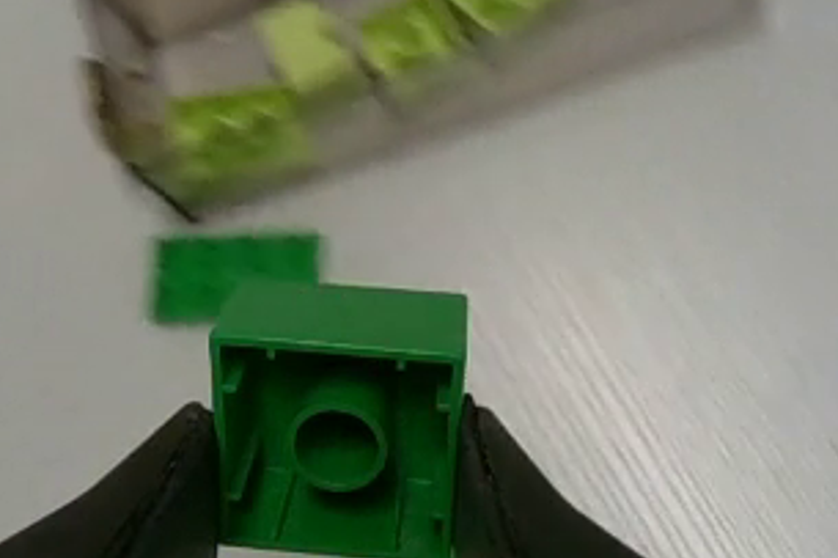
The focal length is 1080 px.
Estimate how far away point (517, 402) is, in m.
0.370
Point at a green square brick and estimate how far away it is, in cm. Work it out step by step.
Pixel: (339, 377)
Edge pixels: (325, 553), (343, 287)
Size in pixels = sqrt((343 - 325)**2 + (553 - 287)**2) = 267 px
Physical size ~ 3.5 cm
Distance from the camera = focal length * physical size / size in pixels = 1080 * 3.5 / 267 = 14.2 cm
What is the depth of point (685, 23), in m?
0.393
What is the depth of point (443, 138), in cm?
39.8
